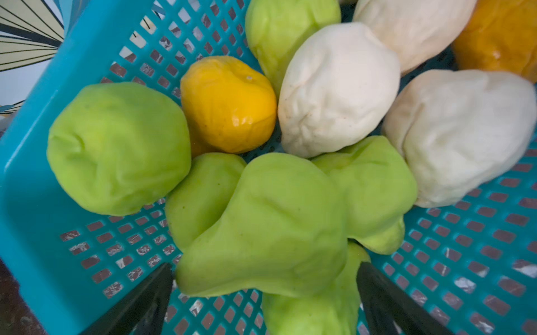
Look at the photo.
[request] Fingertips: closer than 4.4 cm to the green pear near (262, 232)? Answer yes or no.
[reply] Yes.
